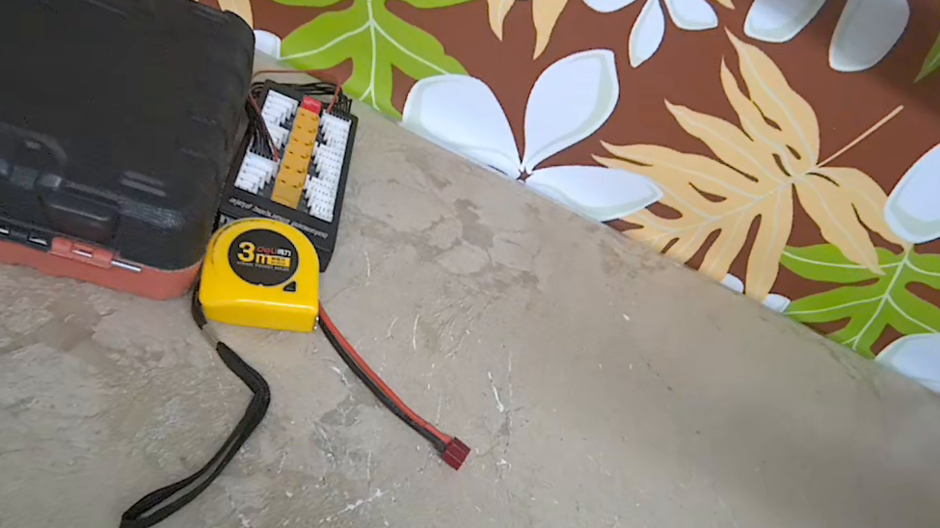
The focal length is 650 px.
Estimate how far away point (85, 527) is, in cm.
24.6
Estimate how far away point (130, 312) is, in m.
0.31
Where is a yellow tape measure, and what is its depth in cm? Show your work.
Position in the image: (262, 257)
Endpoints: (256, 327), (266, 218)
Apparent span = √((266 - 256)² + (327 - 218)²) = 109 px
Physical span ≈ 5.5 cm
Depth = focal length · physical span / apparent span = 650 · 5.5 / 109 = 32.8 cm
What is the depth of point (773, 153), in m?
0.52
